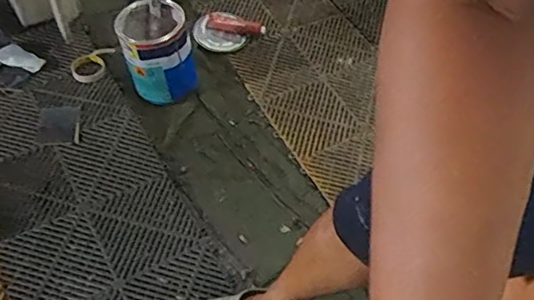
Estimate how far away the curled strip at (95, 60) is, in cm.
149.0
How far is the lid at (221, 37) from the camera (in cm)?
160.0
